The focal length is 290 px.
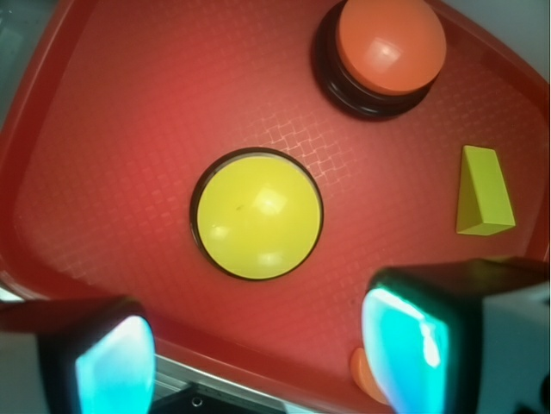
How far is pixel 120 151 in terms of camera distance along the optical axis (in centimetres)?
18.5

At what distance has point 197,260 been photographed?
0.191 m

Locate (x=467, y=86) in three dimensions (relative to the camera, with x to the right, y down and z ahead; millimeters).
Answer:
(154, -93, 198)

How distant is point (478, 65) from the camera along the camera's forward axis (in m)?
0.198

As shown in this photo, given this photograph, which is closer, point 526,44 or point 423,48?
point 423,48

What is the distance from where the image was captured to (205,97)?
7.37 inches

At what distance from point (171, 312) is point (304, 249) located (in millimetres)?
102

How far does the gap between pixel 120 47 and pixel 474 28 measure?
260mm

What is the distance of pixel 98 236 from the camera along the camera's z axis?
0.611 ft

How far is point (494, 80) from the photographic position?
200 mm

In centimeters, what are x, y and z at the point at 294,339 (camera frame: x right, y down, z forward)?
(2.3, 9.0, 19.7)

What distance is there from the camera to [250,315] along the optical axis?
0.194m

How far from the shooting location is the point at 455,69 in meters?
0.197

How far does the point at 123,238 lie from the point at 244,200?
9.4 cm

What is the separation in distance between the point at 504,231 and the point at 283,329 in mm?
185

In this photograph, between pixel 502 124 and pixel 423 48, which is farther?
pixel 502 124

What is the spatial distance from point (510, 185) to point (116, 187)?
28.9 cm

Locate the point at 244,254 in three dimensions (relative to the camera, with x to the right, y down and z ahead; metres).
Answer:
(-0.010, 0.024, 0.155)

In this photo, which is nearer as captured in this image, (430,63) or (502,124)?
(430,63)

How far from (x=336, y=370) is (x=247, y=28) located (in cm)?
24.7

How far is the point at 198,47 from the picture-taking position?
18.6cm
